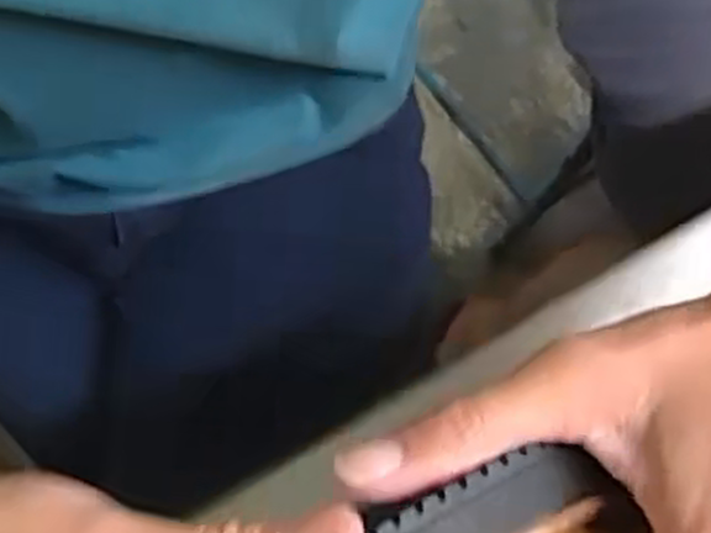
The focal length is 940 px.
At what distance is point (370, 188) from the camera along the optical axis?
0.544 m

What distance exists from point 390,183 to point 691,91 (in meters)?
0.233

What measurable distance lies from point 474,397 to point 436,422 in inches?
0.52

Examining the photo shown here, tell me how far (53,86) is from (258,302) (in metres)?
0.205

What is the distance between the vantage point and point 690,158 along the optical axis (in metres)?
0.722

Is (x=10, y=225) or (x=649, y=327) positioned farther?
(x=10, y=225)

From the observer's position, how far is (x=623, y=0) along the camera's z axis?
2.285 ft

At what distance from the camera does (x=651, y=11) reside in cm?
68.1

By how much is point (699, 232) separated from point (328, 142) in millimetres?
157

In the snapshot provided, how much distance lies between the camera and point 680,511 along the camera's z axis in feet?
0.842

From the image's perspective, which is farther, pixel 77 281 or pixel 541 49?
pixel 541 49

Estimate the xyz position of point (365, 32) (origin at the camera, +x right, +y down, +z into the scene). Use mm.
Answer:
(1, -88, 370)

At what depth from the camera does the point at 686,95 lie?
66.6cm

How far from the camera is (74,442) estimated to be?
48.1cm

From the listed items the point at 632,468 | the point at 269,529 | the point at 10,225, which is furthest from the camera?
the point at 10,225

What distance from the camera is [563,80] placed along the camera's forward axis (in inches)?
52.81

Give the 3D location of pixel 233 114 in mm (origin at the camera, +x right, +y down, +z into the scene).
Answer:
(-56, -69, 424)

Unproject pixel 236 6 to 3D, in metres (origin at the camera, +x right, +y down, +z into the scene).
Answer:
(-0.043, -0.090, 0.330)

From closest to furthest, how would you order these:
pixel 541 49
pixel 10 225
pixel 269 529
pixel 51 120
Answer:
pixel 269 529 < pixel 51 120 < pixel 10 225 < pixel 541 49

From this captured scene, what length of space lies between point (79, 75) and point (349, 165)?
0.646ft

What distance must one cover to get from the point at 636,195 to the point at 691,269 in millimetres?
363

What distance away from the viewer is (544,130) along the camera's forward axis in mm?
1338

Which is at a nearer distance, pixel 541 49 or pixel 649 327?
pixel 649 327
